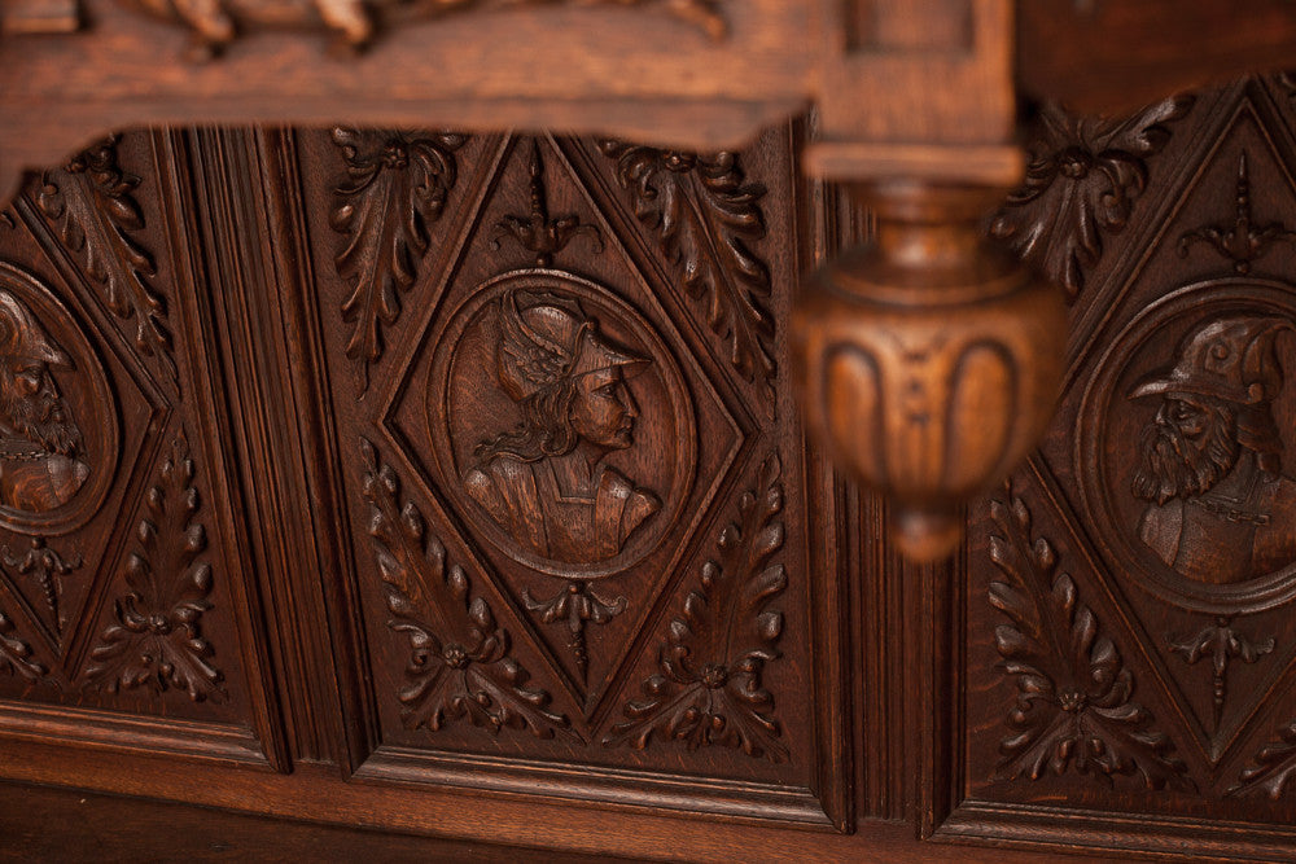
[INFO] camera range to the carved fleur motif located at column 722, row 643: 108.4 cm
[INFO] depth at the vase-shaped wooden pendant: 63.6 cm
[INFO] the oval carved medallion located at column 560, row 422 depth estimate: 106.1 cm
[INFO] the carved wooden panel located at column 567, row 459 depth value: 106.9 cm
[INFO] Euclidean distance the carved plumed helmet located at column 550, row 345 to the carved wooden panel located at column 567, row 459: 5.8 cm
